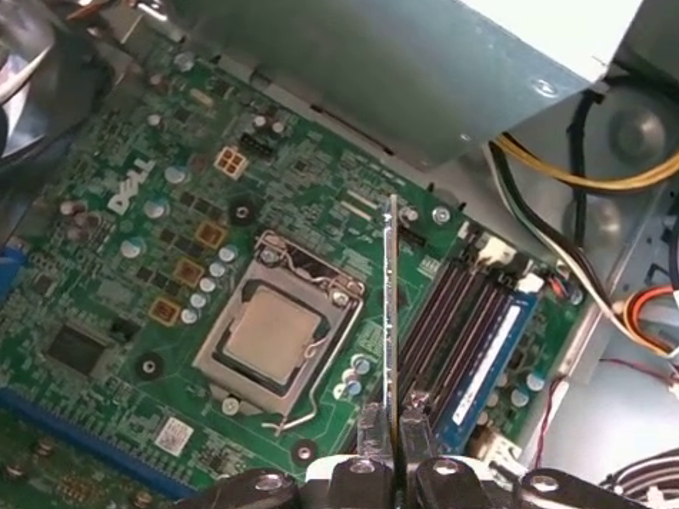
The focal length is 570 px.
Operator: what depth is the motherboard at
Tell me briefly.
Robot: Its depth is about 23.9 cm.
Operator: Do you know how wide the CPU socket is? Tell me briefly.
Robot: 4.9 cm, roughly.
Operator: Depth estimate for the CPU socket, please. Tell me briefly.
Robot: Looks like 24.1 cm.
